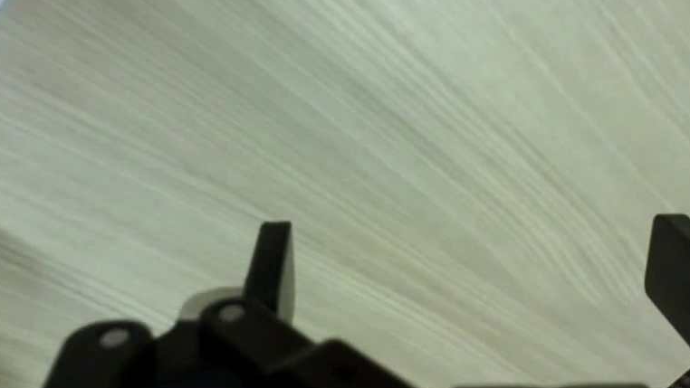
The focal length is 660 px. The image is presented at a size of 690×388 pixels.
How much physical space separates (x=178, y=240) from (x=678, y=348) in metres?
0.476

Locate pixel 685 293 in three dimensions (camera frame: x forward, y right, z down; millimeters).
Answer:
(144, 74, 22)

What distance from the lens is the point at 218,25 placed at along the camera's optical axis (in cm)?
33.7

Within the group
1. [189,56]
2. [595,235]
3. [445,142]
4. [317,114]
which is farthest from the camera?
[595,235]

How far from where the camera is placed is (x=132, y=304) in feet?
1.364

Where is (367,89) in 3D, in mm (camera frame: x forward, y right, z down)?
(380, 13, -60)

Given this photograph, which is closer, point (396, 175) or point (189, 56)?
point (189, 56)

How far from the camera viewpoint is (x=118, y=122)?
1.152 feet

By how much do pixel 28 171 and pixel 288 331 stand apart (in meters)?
0.291

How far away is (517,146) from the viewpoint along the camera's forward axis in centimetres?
43.2

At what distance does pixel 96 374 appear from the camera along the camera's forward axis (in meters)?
0.099

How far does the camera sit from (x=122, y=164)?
36.4cm

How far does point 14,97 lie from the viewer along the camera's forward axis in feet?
1.083

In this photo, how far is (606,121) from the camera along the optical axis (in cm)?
44.2

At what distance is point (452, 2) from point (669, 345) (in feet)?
1.373

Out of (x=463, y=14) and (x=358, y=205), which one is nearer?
(x=463, y=14)

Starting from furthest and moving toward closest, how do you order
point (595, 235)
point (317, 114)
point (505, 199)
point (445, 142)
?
point (595, 235)
point (505, 199)
point (445, 142)
point (317, 114)

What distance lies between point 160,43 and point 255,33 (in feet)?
0.159

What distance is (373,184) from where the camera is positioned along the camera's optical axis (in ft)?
1.370

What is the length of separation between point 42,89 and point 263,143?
11.8 cm

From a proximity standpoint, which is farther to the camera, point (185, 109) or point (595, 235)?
point (595, 235)

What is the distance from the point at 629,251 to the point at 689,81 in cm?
14.4

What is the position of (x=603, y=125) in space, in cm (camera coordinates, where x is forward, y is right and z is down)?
(44.3, 17.3, -4.6)
